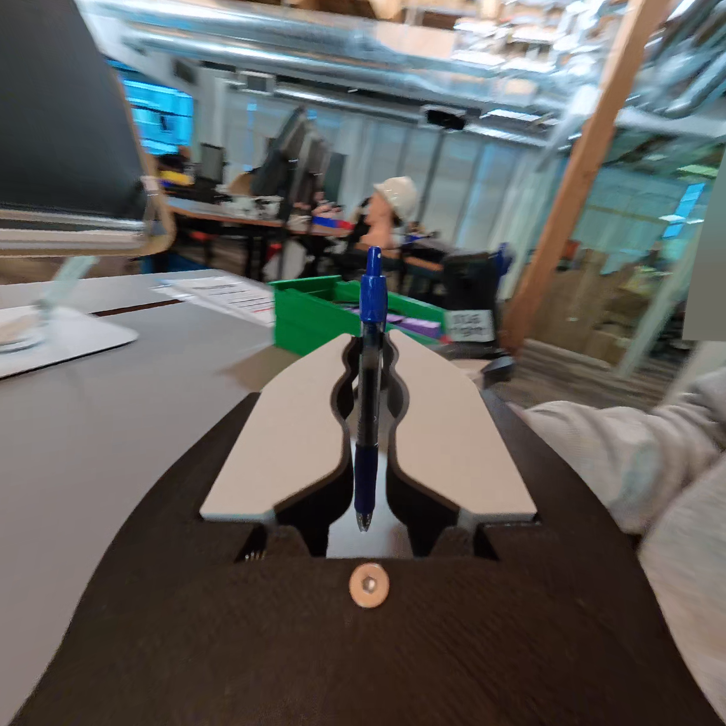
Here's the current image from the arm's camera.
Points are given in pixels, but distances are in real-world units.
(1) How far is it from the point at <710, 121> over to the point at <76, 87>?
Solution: approximately 490.5 cm
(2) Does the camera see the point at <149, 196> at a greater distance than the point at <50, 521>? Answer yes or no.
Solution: yes
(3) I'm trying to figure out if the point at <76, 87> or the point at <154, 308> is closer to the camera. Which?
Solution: the point at <76, 87>
